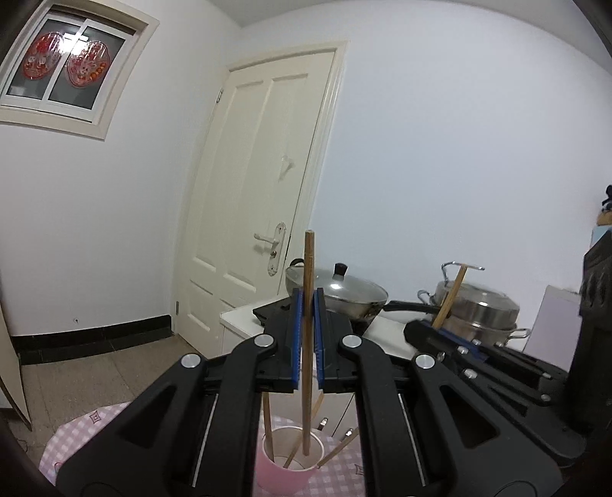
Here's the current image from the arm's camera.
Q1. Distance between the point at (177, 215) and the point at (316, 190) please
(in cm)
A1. 105.3 cm or so.

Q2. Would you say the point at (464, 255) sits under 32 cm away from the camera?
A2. no

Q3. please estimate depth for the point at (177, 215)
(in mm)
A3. Roughly 1471 mm from the viewpoint.

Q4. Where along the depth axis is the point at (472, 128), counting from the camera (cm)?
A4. Approximately 71.2 cm.

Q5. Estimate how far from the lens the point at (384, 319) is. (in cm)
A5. Estimated at 84.2 cm.

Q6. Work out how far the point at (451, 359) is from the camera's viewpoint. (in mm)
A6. Roughly 88 mm from the viewpoint.

